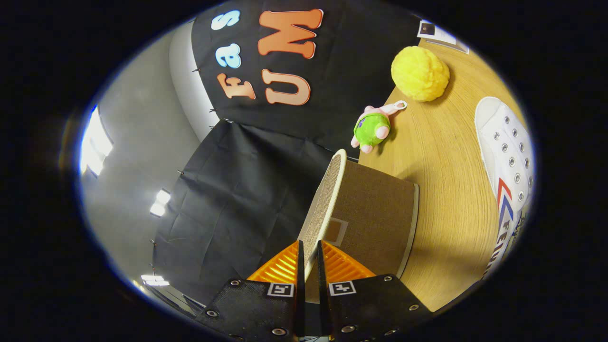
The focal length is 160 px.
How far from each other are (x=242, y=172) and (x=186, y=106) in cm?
239.8

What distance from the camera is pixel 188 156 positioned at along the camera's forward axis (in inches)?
105.68

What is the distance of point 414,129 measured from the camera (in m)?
0.303

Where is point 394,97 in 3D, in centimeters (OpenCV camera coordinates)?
(33.3, -35.6, 46.1)

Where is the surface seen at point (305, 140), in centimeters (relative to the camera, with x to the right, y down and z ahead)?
(-2.7, -33.7, 121.0)

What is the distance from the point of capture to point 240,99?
101.8cm

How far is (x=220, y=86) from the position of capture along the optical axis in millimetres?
924

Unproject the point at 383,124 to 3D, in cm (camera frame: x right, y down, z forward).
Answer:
(22.3, -18.1, 40.6)

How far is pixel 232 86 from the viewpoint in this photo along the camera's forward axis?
0.892m

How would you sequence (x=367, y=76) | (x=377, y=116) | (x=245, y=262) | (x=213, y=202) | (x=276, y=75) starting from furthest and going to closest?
1. (x=213, y=202)
2. (x=245, y=262)
3. (x=276, y=75)
4. (x=367, y=76)
5. (x=377, y=116)

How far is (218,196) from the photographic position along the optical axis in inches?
40.86

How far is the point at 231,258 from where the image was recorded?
83.7 cm

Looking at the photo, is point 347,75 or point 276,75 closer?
point 347,75

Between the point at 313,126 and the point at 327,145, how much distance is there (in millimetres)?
214

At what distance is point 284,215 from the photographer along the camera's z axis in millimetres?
973

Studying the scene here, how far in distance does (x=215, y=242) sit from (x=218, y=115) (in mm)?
1459

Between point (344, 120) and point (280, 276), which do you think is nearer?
point (280, 276)

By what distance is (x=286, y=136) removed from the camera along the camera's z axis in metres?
1.229

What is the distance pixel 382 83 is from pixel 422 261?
76.7 centimetres

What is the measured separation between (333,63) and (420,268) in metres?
0.856

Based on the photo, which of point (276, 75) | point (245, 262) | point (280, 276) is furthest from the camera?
point (245, 262)

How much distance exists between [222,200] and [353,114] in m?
1.109
